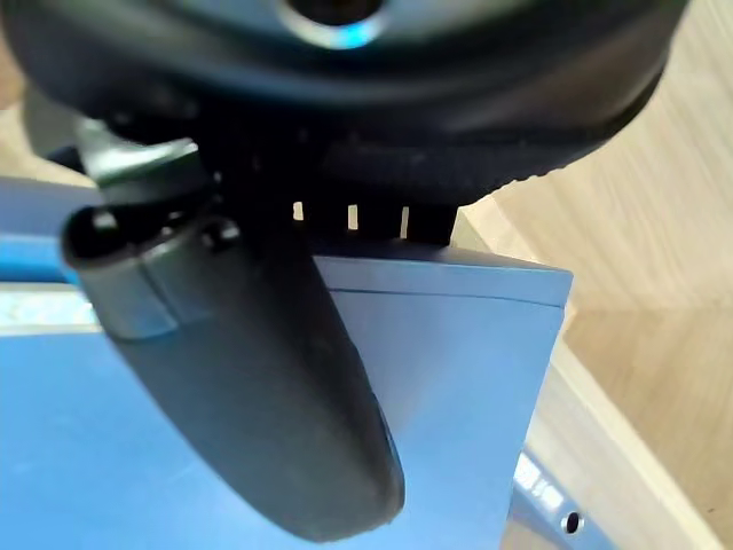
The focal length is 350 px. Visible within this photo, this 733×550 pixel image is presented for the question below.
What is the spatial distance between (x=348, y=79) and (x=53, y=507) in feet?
0.356

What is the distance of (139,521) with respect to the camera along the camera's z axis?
8.3 cm

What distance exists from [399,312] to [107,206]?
64mm

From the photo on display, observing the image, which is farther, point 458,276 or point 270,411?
point 458,276

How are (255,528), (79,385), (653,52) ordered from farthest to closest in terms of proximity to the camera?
(255,528) > (79,385) > (653,52)

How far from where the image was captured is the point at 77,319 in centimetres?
6.3

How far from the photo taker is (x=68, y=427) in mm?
73

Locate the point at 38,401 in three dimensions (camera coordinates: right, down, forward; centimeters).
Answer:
(-6.9, 2.5, 7.0)

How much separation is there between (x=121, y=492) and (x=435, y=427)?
0.082m

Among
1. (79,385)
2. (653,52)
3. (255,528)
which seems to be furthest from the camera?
(255,528)

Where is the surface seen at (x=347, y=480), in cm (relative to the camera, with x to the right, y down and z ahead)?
(-0.6, 4.5, 7.7)

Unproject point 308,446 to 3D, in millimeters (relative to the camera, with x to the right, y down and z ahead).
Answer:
(-13, 33, 68)

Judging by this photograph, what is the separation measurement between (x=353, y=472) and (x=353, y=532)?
0.022 m

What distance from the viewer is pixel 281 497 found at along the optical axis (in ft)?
0.252

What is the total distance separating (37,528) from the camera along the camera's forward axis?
7.6cm

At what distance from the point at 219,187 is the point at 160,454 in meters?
0.068

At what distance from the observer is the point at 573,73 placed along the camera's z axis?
0.050 m

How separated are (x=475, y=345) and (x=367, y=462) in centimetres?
4.5

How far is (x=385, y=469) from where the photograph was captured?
0.083 meters

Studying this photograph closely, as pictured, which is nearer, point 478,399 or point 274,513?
point 274,513

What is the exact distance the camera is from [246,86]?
4.8cm

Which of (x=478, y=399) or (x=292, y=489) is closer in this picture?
(x=292, y=489)

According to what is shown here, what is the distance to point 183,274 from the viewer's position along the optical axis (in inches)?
1.95
